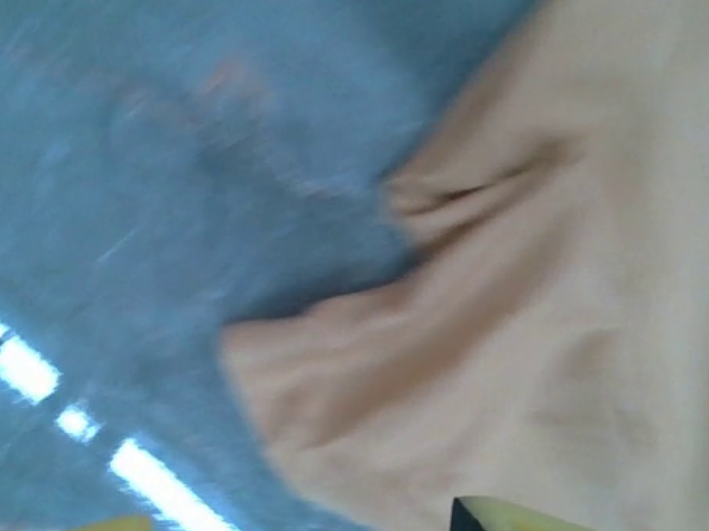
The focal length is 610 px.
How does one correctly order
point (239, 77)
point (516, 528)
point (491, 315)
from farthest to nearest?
1. point (491, 315)
2. point (239, 77)
3. point (516, 528)

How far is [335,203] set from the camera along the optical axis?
16.2 centimetres

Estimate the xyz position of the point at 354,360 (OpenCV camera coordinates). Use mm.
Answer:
(0, 26, 170)

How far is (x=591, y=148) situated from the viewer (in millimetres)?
171

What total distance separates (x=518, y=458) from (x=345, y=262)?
7.9 cm

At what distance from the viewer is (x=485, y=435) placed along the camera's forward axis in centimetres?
18.0

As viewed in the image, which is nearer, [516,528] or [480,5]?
[516,528]

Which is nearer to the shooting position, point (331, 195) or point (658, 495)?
point (331, 195)

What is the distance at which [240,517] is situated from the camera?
173 mm

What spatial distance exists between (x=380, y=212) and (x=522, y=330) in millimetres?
53

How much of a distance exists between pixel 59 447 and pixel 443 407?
109 millimetres

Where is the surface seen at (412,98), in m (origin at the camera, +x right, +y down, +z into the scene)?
(0.014, -0.042, 0.161)

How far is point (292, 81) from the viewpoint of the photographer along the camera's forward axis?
155 millimetres

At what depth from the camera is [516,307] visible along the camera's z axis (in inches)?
6.90

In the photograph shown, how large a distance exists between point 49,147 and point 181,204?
3.6 cm

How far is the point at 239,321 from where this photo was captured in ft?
0.535

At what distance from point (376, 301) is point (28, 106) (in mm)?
102

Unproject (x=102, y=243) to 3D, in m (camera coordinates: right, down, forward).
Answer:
(-0.065, -0.006, 0.154)

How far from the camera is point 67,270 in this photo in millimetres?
153

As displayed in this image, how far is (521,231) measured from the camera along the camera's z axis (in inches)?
6.76

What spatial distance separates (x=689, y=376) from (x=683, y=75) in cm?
8.5

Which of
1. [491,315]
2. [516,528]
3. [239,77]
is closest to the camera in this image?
[516,528]

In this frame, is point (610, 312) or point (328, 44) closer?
point (328, 44)
